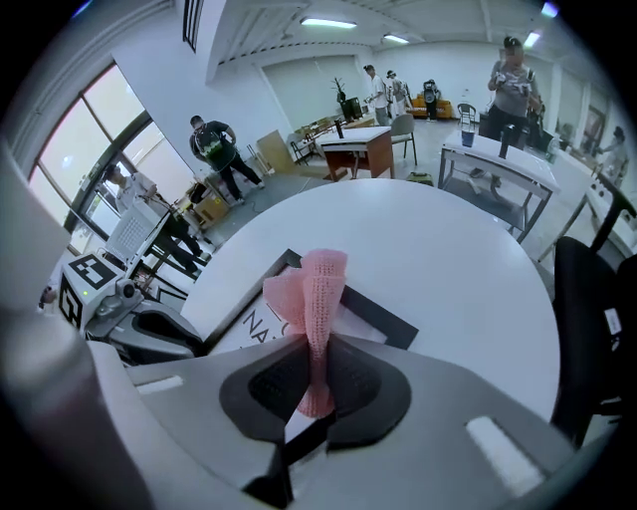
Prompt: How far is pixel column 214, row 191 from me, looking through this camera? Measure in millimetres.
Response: 2215 mm

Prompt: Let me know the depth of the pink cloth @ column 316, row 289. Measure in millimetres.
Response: 92 mm

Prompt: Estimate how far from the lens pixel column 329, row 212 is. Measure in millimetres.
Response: 217 mm

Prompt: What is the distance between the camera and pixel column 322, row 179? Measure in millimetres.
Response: 1785 mm

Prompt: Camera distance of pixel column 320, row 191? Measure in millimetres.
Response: 262 mm

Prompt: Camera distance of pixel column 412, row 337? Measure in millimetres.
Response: 93 mm

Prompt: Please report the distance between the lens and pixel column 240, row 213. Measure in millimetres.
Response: 2150 mm

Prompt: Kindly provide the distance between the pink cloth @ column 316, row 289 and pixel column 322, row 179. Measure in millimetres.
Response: 1992 mm

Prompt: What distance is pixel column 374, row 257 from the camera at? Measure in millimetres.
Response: 148 mm

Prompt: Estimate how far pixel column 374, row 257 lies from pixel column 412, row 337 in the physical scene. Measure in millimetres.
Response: 82 mm

